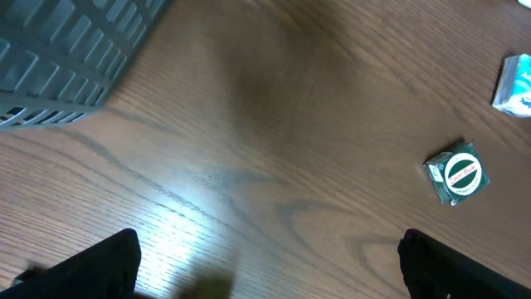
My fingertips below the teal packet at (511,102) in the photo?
yes

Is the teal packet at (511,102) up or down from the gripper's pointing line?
down

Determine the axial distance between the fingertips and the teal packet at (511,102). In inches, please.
11.0 in

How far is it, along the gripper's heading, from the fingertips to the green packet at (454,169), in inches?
9.2 in

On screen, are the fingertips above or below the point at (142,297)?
above

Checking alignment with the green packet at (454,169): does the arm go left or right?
right

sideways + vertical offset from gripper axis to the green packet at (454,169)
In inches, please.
right: 9.6 in, down: 4.1 in

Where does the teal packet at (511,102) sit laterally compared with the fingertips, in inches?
right: 12.9 in

